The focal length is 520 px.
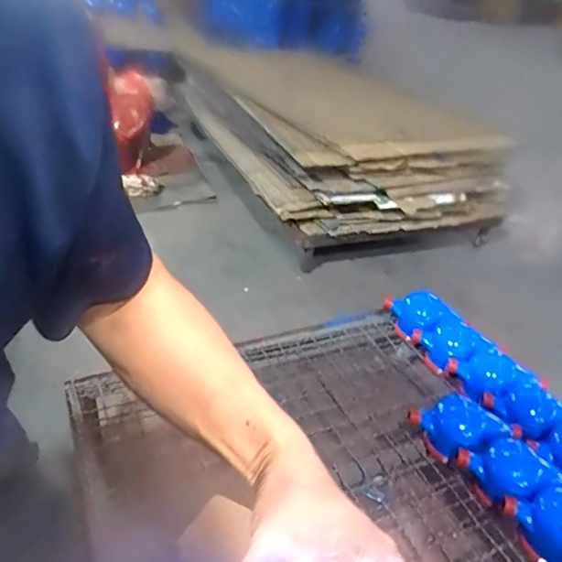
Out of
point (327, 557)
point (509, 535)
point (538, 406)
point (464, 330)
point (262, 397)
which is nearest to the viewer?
point (327, 557)

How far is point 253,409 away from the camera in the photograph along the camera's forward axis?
1.153 feet

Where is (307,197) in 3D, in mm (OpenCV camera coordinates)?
(70, -225, 1387)

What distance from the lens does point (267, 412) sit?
35.1 cm

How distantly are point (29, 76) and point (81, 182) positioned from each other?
0.159ft

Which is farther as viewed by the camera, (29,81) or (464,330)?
(464,330)

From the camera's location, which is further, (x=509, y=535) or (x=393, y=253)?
(x=393, y=253)

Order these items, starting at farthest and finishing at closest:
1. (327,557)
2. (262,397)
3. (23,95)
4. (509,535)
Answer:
(509,535) > (262,397) > (327,557) > (23,95)

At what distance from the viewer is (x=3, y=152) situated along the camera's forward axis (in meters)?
0.205

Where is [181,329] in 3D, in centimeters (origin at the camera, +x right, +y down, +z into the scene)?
(-7.4, 3.7, 38.7)

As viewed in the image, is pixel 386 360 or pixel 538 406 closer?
pixel 538 406

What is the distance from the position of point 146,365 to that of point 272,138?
1.307 m

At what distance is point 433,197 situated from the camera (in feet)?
4.972

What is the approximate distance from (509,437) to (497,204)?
3.099 feet

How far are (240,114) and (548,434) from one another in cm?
136.3

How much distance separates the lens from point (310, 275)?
140.2 centimetres

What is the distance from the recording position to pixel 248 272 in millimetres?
1408

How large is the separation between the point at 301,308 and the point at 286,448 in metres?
0.975

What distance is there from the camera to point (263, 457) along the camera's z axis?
1.094 ft

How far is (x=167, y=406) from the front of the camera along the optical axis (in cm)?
37.5

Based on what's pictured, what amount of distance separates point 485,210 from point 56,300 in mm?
1468

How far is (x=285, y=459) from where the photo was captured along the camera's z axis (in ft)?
1.073

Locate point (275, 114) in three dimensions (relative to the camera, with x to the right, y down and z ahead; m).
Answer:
(-0.018, -0.514, 1.599)
